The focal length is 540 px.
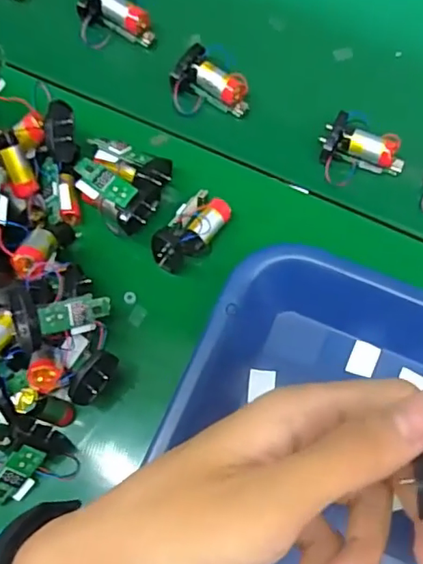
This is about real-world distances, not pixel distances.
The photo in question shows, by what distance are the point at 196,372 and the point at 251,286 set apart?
5.7 cm

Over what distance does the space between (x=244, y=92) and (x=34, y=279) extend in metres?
0.191

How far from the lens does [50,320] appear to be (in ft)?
0.961

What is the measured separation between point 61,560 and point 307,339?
0.189m

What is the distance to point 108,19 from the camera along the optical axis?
419 mm

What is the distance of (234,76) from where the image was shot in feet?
1.265

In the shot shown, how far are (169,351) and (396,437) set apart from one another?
0.709 ft

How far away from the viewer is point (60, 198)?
0.357 meters

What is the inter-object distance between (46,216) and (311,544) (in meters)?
0.258

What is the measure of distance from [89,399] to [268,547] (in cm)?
17.4

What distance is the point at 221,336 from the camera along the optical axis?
0.975 feet

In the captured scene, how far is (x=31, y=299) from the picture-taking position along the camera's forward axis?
0.295 meters

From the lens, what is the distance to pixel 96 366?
297mm

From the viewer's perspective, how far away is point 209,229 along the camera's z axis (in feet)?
1.107

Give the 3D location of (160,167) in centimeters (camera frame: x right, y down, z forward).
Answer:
(-3.0, -6.8, 36.2)

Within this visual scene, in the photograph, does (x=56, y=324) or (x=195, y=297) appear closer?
(x=56, y=324)

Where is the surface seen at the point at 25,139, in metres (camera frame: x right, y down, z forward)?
(-0.107, -0.079, 0.350)

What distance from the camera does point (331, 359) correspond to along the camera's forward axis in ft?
1.035

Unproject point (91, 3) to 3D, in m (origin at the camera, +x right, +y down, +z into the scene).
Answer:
(-0.079, -0.184, 0.419)
